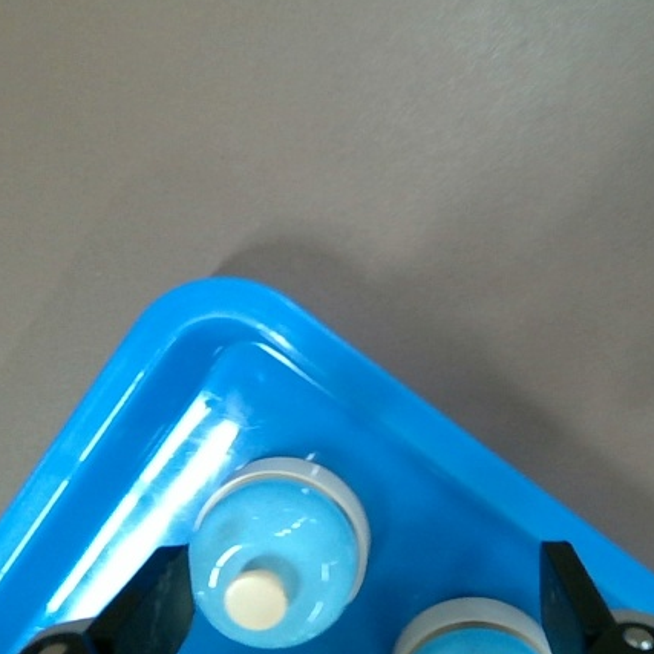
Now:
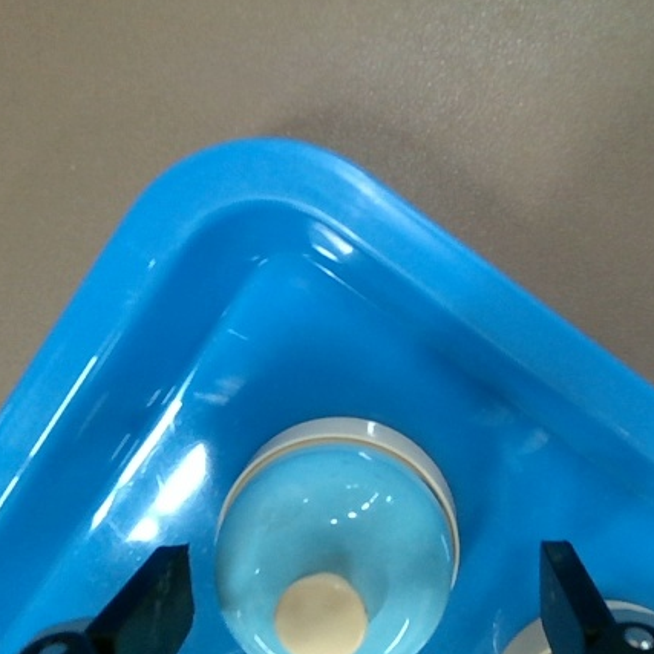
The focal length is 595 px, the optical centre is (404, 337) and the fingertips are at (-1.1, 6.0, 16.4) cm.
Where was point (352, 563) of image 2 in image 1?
[282, 563]
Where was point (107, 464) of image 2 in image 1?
[125, 479]
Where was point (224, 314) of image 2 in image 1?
[205, 382]
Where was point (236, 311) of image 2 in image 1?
[214, 380]
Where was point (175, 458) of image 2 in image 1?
[167, 483]
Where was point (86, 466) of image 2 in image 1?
[111, 479]
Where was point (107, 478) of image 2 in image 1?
[121, 493]
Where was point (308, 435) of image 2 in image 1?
[263, 470]
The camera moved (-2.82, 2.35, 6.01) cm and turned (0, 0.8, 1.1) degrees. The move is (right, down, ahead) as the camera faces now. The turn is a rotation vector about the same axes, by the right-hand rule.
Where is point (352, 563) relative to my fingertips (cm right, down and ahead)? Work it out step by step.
Same point in image 1: (282, 563)
Lens distortion: small
Without the rotation = (282, 563) rotated by (0, -0.8, -1.1) degrees = (278, 566)
Disparity in x = 278 - 352 = -74 px
Pixels from centre = 278 - 404 = -126 px
Depth = (focal length × move right - pixels from centre × move ahead) / disparity = (595 × (-2.82) - (-126) × 6.01) / (-74) = (-1677.9 - (-757.26)) / (-74) = -920.64 / (-74) = 12.4 cm
Right of the camera = (x - centre x) × depth / focal length = (352 - 404) × 12.4 / 595 = -1.1 cm
Down from the camera = (y - centre y) × depth / focal length = (563 - 337) × 12.4 / 595 = 4.7 cm
Offset = (right, down, depth) - fingertips = (-1.1, 4.7, 12.4) - (-1.1, 6.0, 16.4) = (0.0, -1.3, -4.0) cm
Between the fingers? maybe
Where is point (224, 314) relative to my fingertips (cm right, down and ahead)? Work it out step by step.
Same point in image 1: (205, 382)
Lens distortion: small
Without the rotation = (205, 382) rotated by (0, -0.8, -1.1) degrees = (197, 386)
Disparity in y = 386 - 314 = 72 px
Pixels from centre = 386 - 337 = 49 px
Depth = (focal length × move down - pixels from centre × move ahead) / disparity = (595 × 2.35 - 49 × 6.01) / 72 = (1398.25 - 294.49) / 72 = 1103.76 / 72 = 15.3 cm
Right of the camera = (x - centre x) × depth / focal length = (224 - 404) × 15.3 / 595 = -4.6 cm
Down from the camera = (y - centre y) × depth / focal length = (314 - 337) × 15.3 / 595 = -0.6 cm
Offset = (right, down, depth) - fingertips = (-4.6, -0.6, 15.3) - (-1.1, 6.0, 16.4) = (-3.5, -6.6, -1.1) cm
Between the fingers? no
